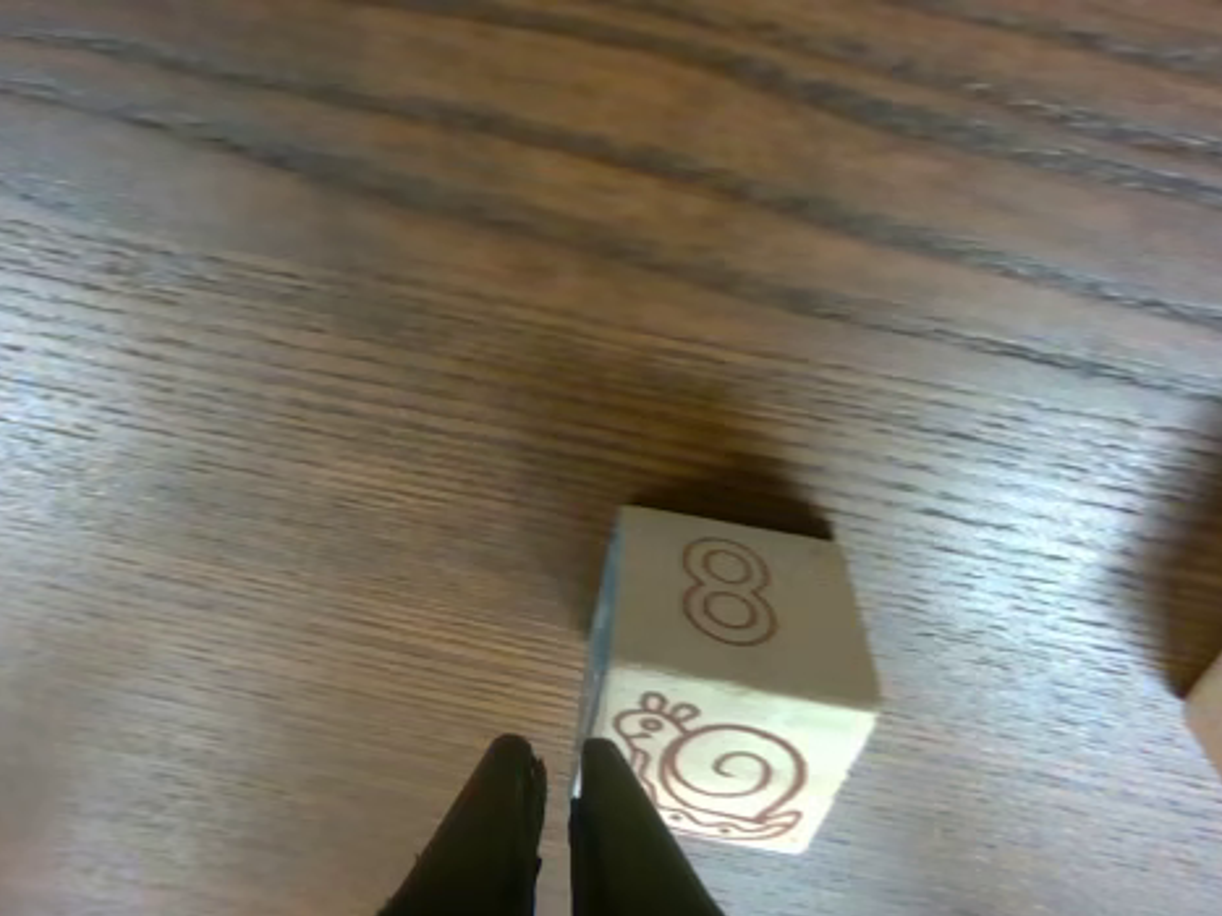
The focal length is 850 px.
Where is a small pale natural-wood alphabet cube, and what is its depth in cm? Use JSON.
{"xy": [728, 697], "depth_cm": 9.2}
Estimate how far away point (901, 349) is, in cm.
10.0
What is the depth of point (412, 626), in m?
0.135
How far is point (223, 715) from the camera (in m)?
0.154
